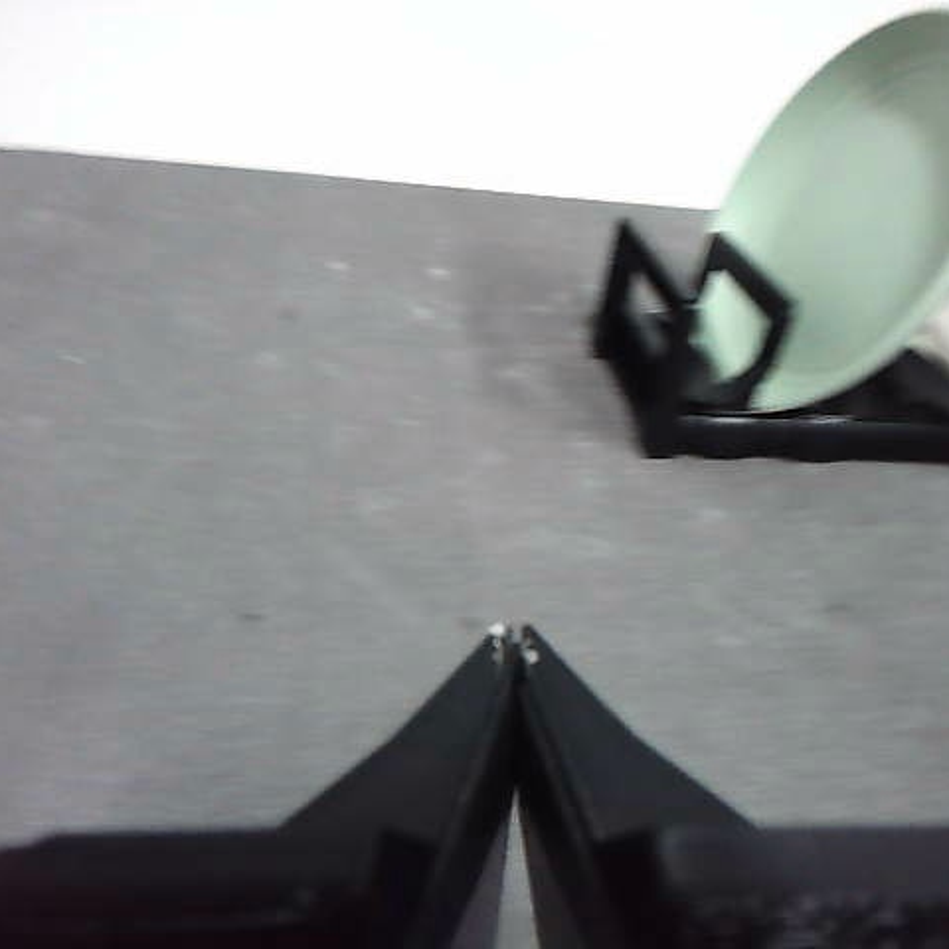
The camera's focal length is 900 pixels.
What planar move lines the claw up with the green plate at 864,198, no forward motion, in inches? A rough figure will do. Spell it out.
right: seven inches, up: two inches

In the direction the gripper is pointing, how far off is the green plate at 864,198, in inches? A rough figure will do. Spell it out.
fourteen inches

